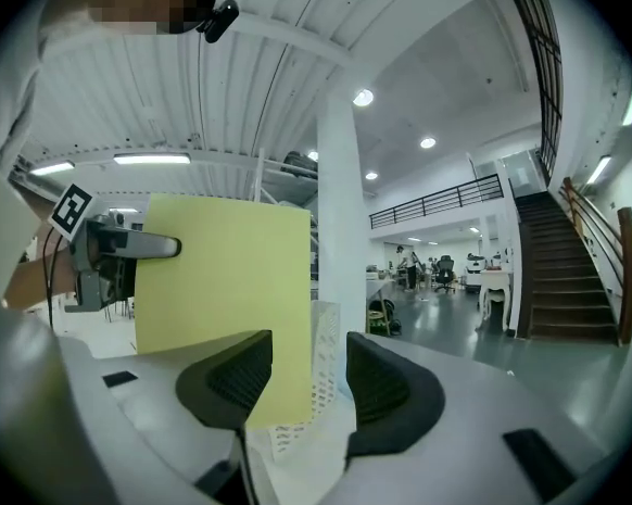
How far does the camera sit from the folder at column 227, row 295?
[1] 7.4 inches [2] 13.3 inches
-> 1
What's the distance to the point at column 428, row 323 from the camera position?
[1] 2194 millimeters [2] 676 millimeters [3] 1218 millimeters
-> 1
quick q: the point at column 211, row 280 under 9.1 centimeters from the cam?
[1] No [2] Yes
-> 1
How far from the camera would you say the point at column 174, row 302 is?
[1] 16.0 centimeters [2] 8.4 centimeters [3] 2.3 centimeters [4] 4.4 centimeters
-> 1
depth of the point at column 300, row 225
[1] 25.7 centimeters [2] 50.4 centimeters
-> 1
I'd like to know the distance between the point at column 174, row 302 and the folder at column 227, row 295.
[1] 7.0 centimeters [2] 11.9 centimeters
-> 1
